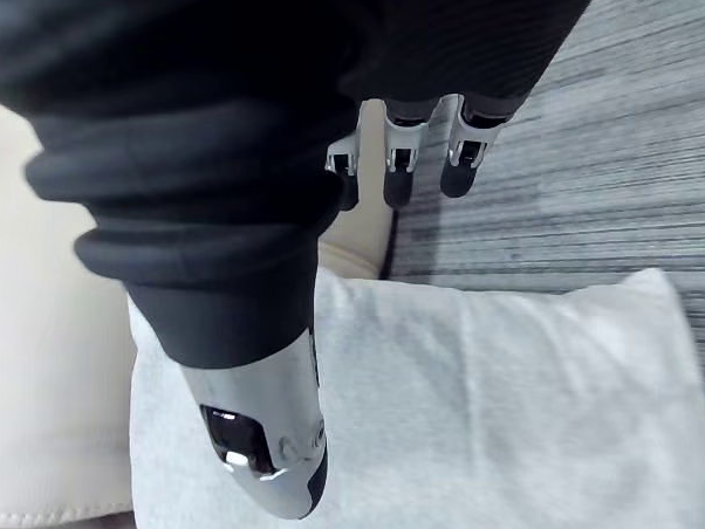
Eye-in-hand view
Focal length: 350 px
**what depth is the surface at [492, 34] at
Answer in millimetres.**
Roughly 66 mm from the viewpoint.

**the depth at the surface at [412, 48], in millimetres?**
Somewhere near 66 mm.

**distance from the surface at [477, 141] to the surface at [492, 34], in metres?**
approx 0.089 m

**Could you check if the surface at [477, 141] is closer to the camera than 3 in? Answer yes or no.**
No

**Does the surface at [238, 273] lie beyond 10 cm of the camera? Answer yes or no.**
No

